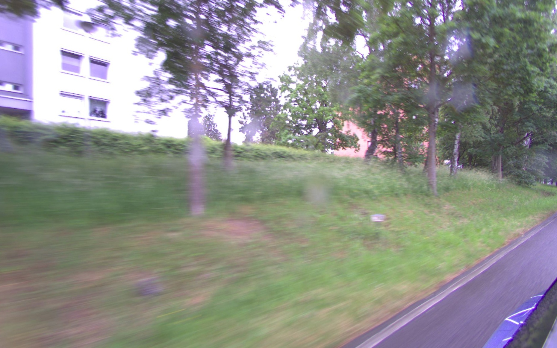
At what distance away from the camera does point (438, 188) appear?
12409 millimetres

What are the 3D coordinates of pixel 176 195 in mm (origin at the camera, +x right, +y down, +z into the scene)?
(-1931, 388, 5622)

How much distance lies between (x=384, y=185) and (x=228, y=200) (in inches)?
233

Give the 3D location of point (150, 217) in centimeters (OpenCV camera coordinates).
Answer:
(-214, 71, 497)

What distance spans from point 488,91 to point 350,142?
2278cm

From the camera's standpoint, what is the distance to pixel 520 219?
9.53 meters

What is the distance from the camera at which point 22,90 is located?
20386 mm

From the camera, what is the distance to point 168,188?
5.55m

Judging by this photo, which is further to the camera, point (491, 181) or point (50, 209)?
point (491, 181)

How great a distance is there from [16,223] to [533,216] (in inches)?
559

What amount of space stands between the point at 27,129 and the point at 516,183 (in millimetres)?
31767

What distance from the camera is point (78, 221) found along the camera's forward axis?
435 centimetres

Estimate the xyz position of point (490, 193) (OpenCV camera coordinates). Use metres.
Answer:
(11.72, 1.01, 16.55)

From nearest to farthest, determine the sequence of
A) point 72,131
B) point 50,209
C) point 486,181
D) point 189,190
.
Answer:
point 50,209
point 189,190
point 72,131
point 486,181

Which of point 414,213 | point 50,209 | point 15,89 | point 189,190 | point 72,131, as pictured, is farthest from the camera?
point 15,89

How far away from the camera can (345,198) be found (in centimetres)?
847

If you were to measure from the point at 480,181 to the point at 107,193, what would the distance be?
756 inches

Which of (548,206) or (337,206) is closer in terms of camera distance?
(337,206)

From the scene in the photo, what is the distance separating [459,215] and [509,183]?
15.9 meters

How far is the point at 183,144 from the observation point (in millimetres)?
16587

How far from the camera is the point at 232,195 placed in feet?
20.7

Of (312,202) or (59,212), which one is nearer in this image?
(59,212)

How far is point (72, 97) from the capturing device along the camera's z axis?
751 inches
